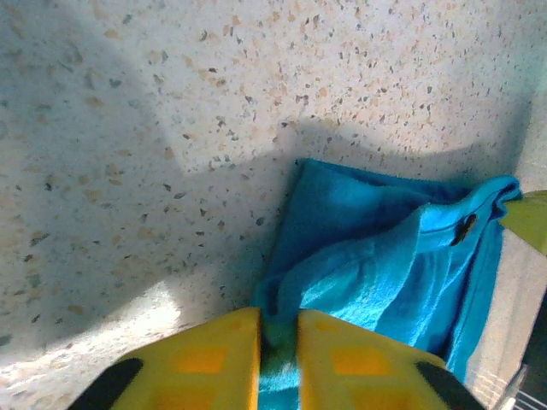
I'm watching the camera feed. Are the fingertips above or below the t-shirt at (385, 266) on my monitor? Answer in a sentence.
In the picture, the fingertips are below the t-shirt at (385, 266).

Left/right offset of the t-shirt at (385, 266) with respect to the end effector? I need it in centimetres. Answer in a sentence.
The left-right offset of the t-shirt at (385, 266) with respect to the end effector is 3.8 centimetres to the right.

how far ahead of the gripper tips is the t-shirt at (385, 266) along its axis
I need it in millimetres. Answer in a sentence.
The approach depth from the fingertips to the t-shirt at (385, 266) is about 28 millimetres.

